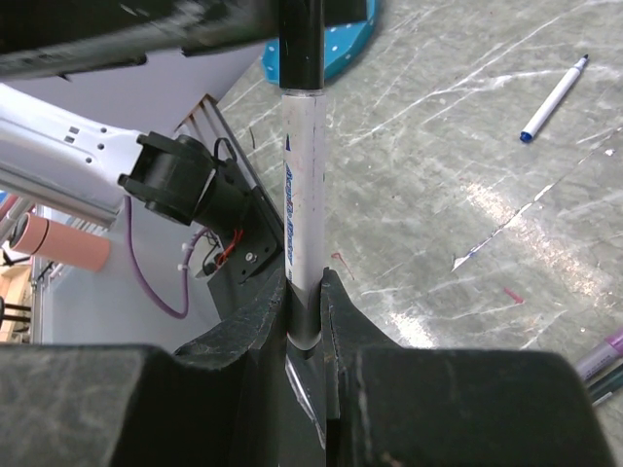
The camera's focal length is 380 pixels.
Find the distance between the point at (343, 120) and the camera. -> It's roughly 46.5 cm from the lens.
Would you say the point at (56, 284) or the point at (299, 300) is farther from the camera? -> The point at (56, 284) is the farther one.
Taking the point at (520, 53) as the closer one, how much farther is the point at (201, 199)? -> Roughly 7.9 cm farther from the camera.
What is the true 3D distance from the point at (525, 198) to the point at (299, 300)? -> It's about 25.7 cm.
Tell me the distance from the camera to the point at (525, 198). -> Close to 30.9 cm.
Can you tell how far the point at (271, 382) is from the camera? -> Its depth is about 8.8 cm.
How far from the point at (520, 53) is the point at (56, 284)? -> Roughly 87.6 cm in a straight line.
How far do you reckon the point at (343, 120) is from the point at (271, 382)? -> It's about 41.6 cm.
